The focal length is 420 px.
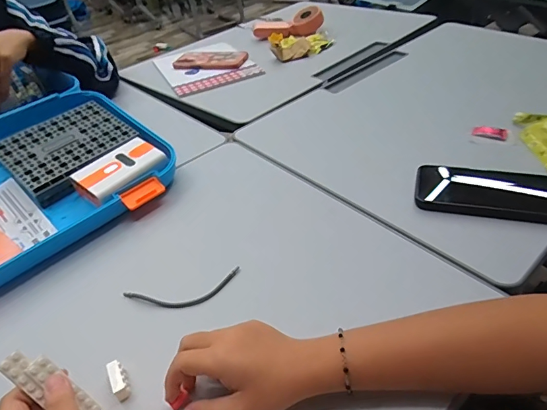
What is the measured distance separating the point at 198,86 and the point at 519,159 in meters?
0.611

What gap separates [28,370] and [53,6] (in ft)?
8.149

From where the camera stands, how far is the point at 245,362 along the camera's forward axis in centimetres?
33.4

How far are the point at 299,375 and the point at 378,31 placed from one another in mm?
1042

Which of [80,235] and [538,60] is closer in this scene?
[80,235]

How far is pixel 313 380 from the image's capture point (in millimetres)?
328

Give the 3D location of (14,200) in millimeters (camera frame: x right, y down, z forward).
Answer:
(-351, -7, 588)

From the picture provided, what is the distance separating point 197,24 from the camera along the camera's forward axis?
8.884ft

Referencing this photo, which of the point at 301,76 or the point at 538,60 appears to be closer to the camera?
the point at 301,76

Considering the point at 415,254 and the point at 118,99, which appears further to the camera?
the point at 118,99

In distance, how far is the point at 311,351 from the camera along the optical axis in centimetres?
34.3

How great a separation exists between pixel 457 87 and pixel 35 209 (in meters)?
1.114

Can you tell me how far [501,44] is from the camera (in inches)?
37.75

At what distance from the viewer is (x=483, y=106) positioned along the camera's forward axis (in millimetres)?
1263

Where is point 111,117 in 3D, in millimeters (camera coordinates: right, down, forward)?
(-253, -137, 670)

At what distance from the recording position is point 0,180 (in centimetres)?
62.5

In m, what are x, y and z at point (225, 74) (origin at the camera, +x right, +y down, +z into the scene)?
(-0.100, -0.279, 0.897)

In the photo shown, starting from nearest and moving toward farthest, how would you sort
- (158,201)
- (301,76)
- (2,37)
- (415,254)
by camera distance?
1. (415,254)
2. (158,201)
3. (2,37)
4. (301,76)

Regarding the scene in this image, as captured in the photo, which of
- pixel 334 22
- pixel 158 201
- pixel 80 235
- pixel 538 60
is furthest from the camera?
pixel 334 22

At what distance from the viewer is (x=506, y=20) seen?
4.158 feet

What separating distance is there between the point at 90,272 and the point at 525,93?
3.836ft

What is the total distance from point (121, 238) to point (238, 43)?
684 millimetres

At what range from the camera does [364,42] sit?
1183mm
